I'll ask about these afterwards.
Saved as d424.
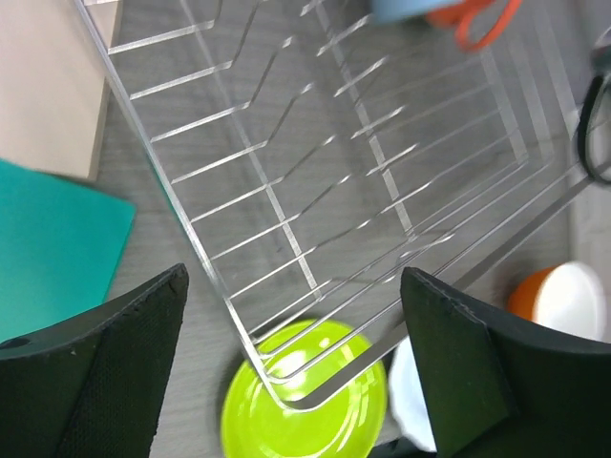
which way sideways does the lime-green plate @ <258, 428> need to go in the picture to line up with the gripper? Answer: right
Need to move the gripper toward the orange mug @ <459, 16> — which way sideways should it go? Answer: right
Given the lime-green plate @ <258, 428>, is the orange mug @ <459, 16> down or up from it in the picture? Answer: up
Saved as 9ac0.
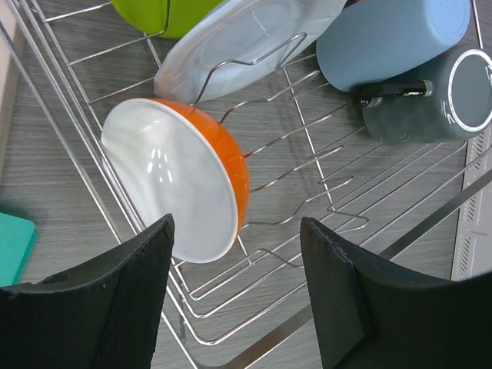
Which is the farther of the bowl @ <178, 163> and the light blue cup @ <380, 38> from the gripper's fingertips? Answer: light blue cup
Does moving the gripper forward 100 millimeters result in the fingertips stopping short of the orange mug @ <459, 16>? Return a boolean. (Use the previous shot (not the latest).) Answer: true
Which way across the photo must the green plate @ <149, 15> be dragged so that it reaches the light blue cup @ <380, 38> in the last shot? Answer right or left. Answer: right
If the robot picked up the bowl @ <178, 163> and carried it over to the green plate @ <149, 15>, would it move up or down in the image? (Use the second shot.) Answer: up
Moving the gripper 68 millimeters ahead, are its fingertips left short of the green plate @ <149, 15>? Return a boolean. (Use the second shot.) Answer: true
